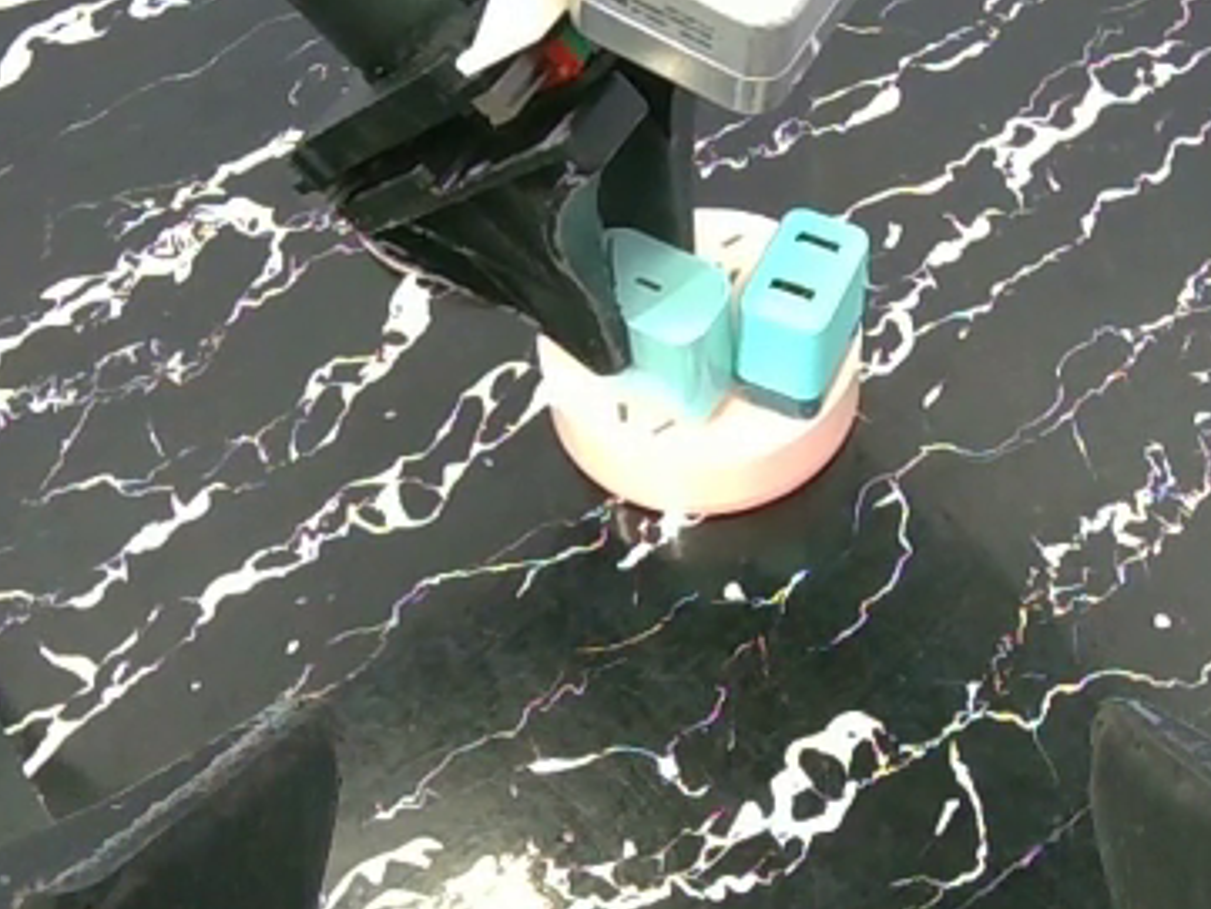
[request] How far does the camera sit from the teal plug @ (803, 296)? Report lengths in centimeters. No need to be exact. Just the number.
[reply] 36
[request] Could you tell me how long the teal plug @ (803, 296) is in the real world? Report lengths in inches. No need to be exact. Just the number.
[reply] 2
